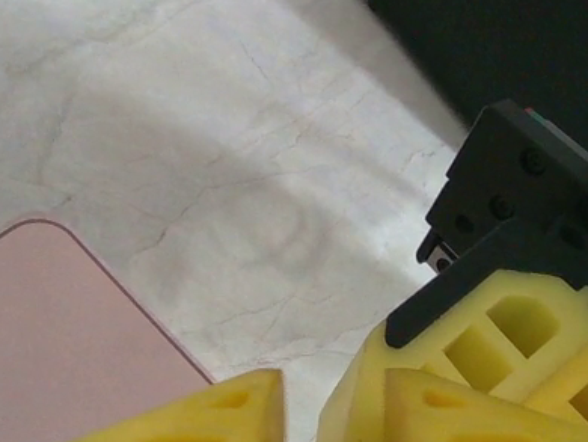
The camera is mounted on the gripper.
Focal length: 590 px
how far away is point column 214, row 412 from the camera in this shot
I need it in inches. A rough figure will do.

3

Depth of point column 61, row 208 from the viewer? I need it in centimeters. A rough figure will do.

32

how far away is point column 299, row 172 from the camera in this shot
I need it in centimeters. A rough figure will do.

42

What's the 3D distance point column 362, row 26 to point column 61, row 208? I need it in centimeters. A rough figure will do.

34

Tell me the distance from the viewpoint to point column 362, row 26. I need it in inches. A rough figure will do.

21

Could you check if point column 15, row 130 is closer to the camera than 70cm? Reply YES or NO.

YES

